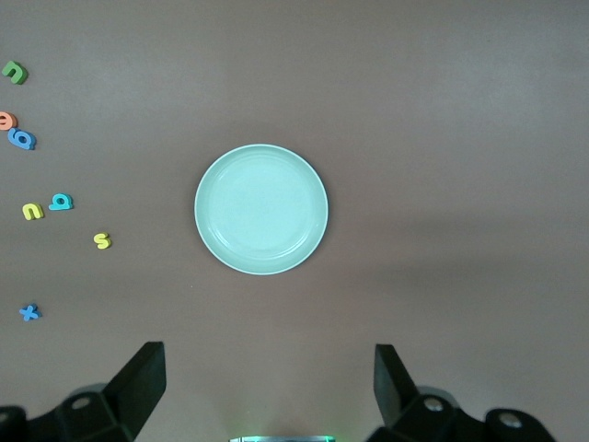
Are the camera and the green plate at column 261, row 209 separated by more than 30 inches?
No.
please estimate depth for pixel column 278, row 266
[inches] Digits only.
22.0
From the camera, how far is pixel column 559, row 338, in inches? Digits only.
24.4
Is pixel column 490, row 277 at less than 41 inches from the camera?
Yes.
Depth estimate for pixel column 81, row 250, please. [inches] Digits only.
22.3
Tell me the distance from the viewpoint to pixel column 426, row 110. [inches] Digits only.
20.7
Looking at this photo, what's the depth of pixel column 61, row 191, in inches? Digits only.
21.4
How far is pixel column 244, row 76 from where the picture was taken, in inches? Digits only.
20.1
